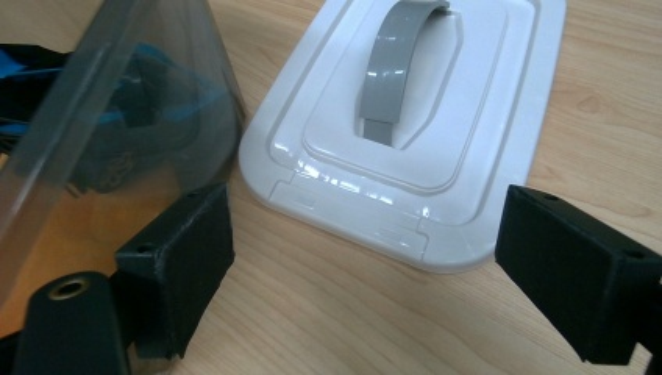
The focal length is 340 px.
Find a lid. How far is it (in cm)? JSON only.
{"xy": [389, 142], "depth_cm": 20.5}
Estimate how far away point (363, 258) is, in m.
0.190
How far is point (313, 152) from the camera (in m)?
0.211
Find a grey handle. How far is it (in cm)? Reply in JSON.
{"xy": [392, 72], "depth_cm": 19.1}
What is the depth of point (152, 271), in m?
0.064
